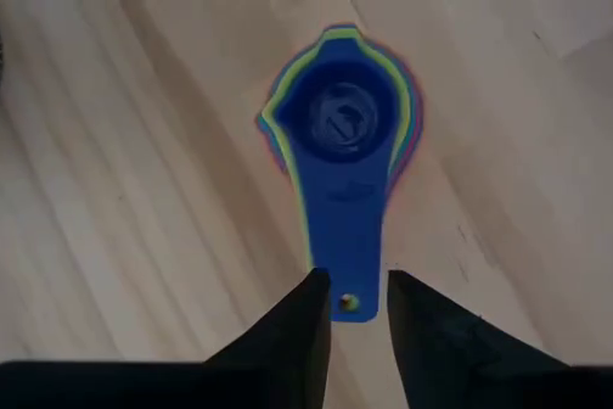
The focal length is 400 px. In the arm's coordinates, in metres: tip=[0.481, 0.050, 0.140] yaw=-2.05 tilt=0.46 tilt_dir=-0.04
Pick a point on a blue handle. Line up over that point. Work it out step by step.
Blue handle: at (350, 302)
Going straight down, the gripper lands at: (394, 266)
Gap right in the image ~ -0.017 m
Gap up in the image ~ -0.013 m
Image right, in the arm's axes = (cos(yaw), sin(yaw)) = (cos(-2.05), sin(-2.05)) = (-0.461, -0.887)
Image up, in the arm's axes = (-sin(yaw), cos(yaw)) = (0.887, -0.461)
Move = gap right * image right + gap up * image up = -0.017 * (-0.461, -0.887) + (-0.013) * (0.887, -0.461) = (-0.004, 0.021) m
Target = tip + move = (0.481, 0.050) + (-0.004, 0.021) = (0.477, 0.071) m
Length of the move = sqrt((-0.004)**2 + 0.021**2) = 0.021 m
Lined up before moving (within 0.02 m)? 0.021 >= 0.02, so no
